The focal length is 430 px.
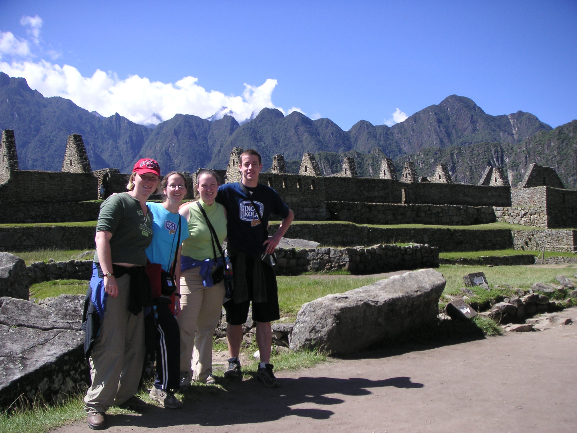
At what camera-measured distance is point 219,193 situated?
14.1 ft

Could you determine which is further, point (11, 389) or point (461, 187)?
point (461, 187)

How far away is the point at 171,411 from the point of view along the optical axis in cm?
335

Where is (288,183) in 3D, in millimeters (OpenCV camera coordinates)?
(-21, -1602, 21172)

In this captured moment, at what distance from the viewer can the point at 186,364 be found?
153 inches

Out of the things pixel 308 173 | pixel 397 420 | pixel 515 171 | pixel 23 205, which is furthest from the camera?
pixel 515 171

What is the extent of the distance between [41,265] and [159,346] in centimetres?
811

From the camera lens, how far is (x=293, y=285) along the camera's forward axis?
8.70 metres

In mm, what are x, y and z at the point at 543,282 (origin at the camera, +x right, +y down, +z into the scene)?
(5749, 1481, 9680)

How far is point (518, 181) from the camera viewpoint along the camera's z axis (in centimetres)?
7456

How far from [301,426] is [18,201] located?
804 inches

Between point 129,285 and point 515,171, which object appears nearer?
point 129,285

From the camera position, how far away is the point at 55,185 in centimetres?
2044

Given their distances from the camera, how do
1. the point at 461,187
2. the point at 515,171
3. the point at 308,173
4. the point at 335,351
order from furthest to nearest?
the point at 515,171 → the point at 461,187 → the point at 308,173 → the point at 335,351

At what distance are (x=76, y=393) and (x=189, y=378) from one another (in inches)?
39.5

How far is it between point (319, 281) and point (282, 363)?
15.2 ft

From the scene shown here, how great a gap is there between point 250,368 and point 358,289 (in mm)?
1974

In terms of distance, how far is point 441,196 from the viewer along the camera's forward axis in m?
29.9

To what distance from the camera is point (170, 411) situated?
3.36 meters

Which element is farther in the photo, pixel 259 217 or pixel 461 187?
pixel 461 187

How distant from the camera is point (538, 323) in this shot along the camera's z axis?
7.32 m

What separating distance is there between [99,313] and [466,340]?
4.87m

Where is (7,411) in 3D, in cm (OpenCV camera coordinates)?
(-217, 151, 333)
